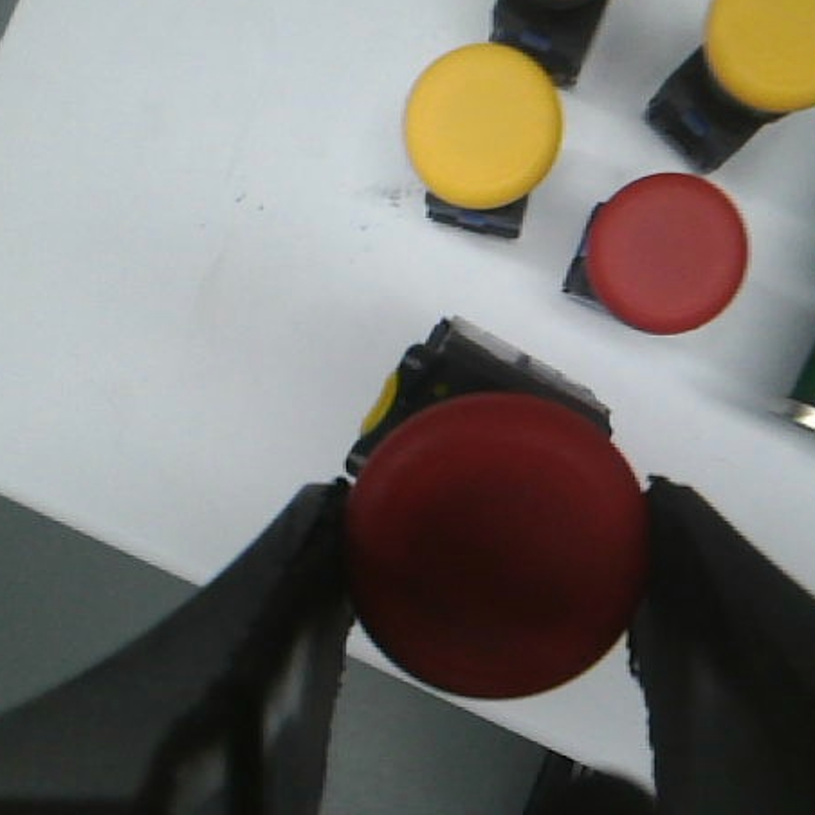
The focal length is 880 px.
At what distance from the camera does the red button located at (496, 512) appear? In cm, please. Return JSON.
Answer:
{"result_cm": 11}
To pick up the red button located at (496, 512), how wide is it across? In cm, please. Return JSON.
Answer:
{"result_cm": 4}
